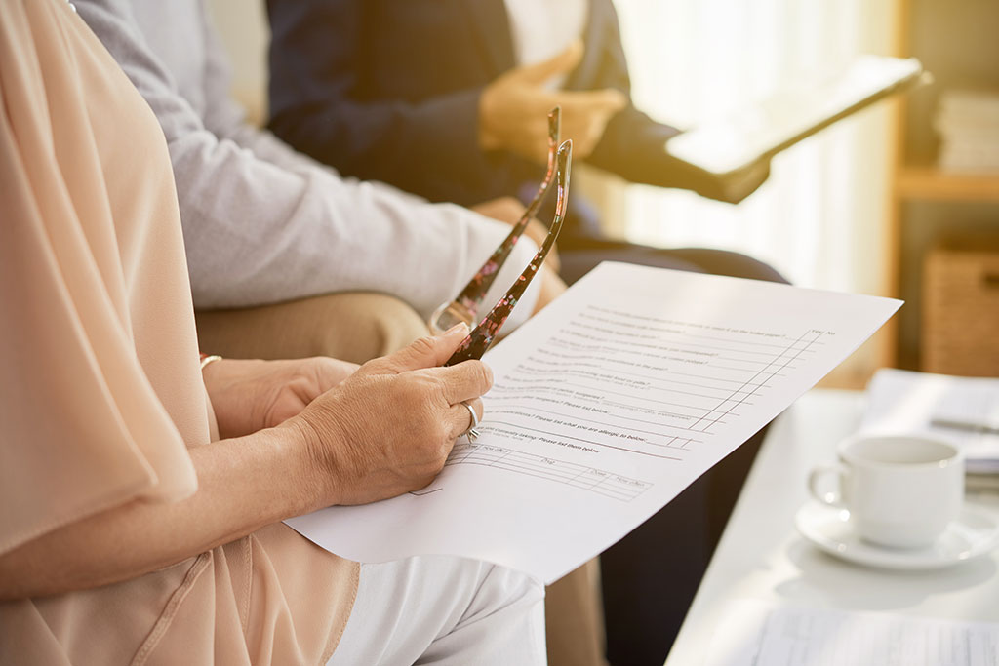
**Which is further into the scene, the white paper form at <608, 417> or the patterned eyeglass temple at <501, 253>?**
patterned eyeglass temple

**The white coffee cup at <894, 488> is bigger or the white paper form at <608, 417> is bigger?**
white paper form

**how long is the thing, the patterned eyeglass temple at <501, 253>
[centimeters] Leave out the unit.**
14.7

